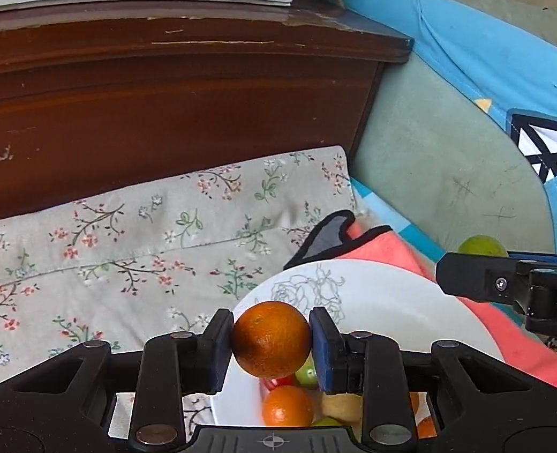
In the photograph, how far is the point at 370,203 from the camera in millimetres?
437

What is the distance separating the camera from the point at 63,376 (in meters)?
0.08

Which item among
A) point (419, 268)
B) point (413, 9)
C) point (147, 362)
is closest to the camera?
point (147, 362)

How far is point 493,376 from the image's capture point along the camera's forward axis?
0.257ft

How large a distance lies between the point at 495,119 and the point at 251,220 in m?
0.25

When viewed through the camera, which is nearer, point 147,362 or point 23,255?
point 147,362

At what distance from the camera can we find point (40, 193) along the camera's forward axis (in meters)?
0.28

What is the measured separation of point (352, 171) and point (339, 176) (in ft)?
0.28

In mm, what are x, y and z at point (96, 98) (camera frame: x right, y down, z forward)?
(-133, -92, 259)

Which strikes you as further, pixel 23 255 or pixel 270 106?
pixel 270 106

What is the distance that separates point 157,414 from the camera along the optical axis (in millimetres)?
66

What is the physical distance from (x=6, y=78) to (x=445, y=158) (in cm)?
40.2

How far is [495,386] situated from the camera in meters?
0.08

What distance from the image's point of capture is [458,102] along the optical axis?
0.36 m

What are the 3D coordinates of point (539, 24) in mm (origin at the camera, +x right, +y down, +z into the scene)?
(769, -588, 880)

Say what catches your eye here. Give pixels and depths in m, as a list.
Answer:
- white plate [408, 307]: 0.288 m
- wooden nightstand [146, 109]: 0.289 m

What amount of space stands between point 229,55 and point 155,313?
20.4cm

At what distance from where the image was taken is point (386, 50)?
0.37 metres
